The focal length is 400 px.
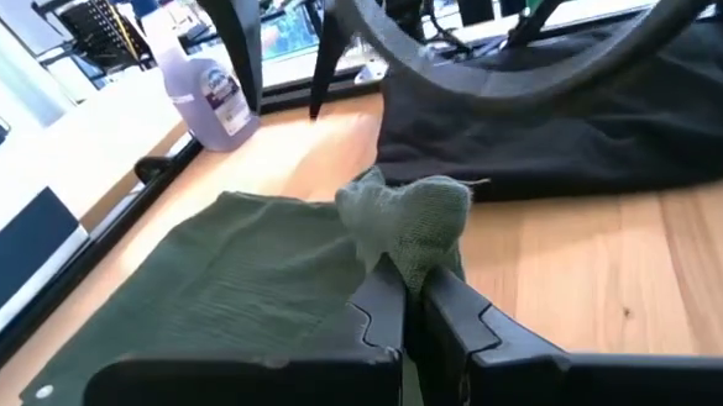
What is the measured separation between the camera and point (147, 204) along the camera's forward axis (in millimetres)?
592

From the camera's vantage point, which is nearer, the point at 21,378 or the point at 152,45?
the point at 21,378

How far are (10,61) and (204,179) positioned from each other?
4.396 m

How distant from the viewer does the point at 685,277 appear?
250 mm

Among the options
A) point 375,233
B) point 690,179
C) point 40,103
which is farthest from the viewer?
point 40,103

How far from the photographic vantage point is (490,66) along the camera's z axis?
0.467 meters

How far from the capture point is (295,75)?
734 millimetres

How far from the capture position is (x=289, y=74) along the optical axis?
29.61 inches

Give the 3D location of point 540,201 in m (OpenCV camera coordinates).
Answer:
(0.151, -0.001, 0.337)

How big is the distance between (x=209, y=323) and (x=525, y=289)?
0.889 ft

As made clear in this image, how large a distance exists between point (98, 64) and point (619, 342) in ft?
9.218

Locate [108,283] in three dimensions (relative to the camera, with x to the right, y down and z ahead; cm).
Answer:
(-30.8, 9.8, 47.9)

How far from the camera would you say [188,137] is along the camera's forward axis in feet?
2.304

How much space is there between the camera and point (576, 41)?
1.395ft

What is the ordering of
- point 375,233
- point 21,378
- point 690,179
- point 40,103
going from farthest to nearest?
point 40,103
point 21,378
point 690,179
point 375,233

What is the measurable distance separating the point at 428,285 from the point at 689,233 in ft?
0.914

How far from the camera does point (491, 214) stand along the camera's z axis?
34.6 centimetres

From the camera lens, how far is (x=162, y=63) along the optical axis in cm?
57.3

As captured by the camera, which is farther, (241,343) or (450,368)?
(241,343)

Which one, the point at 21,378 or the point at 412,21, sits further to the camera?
the point at 412,21

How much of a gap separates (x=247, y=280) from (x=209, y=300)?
0.042 m

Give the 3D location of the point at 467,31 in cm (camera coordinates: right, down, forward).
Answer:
(16.1, -26.1, 60.7)

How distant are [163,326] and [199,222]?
0.145 metres
